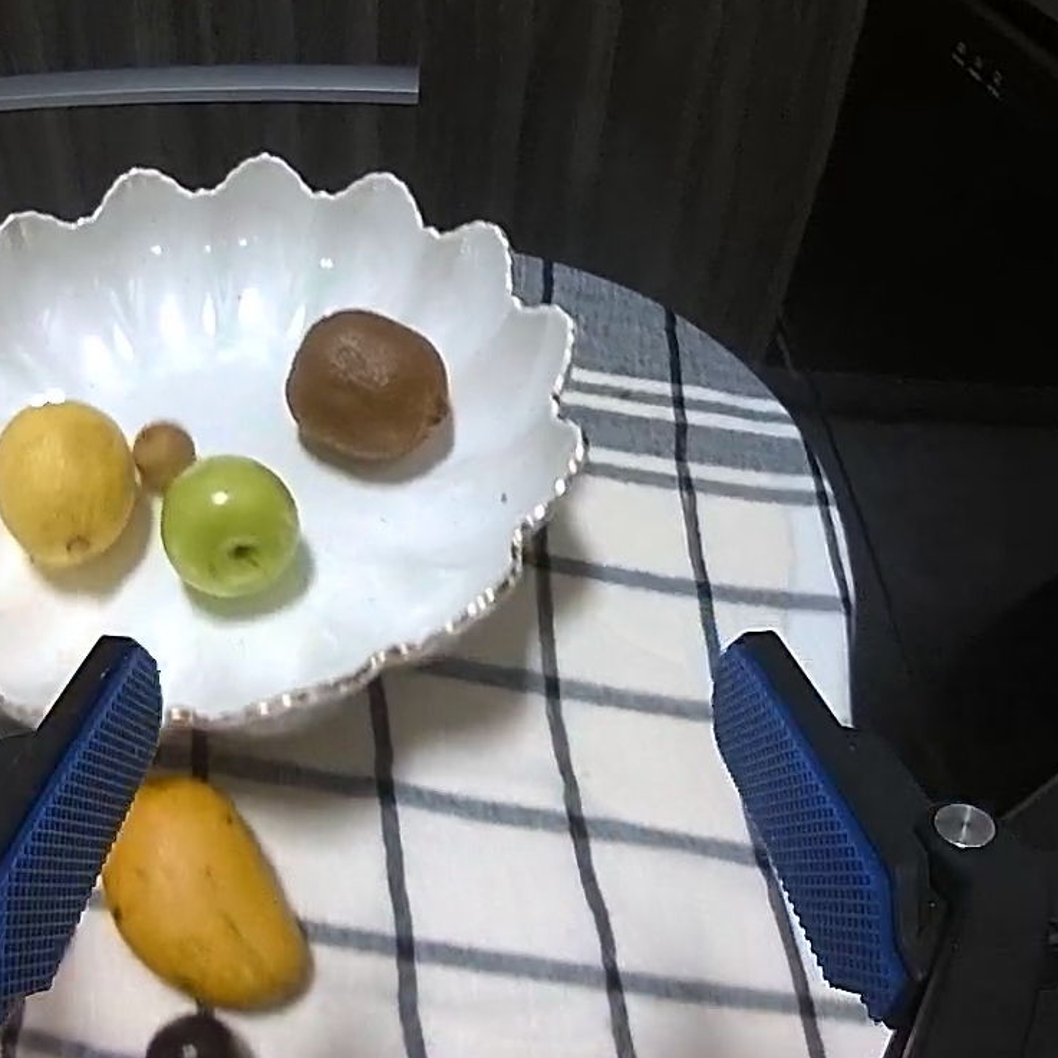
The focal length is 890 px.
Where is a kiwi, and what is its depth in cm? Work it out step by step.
Position in the image: (369, 381)
Endpoints: (296, 353), (440, 425)
Span in pixels = sqrt((440 - 296)^2 + (425 - 353)^2) = 161 px
True span: about 6.0 cm
Distance from the camera = focal length * true span / span in pixels = 890 * 6.0 / 161 = 33.2 cm
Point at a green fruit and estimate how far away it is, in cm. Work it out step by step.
Position in the image: (226, 517)
Endpoints: (230, 455), (230, 597)
Span in pixels = 597 - 455 = 142 px
True span: about 4.7 cm
Distance from the camera = focal length * true span / span in pixels = 890 * 4.7 / 142 = 29.5 cm
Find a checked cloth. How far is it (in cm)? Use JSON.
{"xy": [569, 1041], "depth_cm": 20.0}
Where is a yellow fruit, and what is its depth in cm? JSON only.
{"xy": [194, 899], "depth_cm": 20.3}
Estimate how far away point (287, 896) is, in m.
0.23
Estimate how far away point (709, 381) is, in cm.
40.2
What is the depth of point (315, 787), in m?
0.26
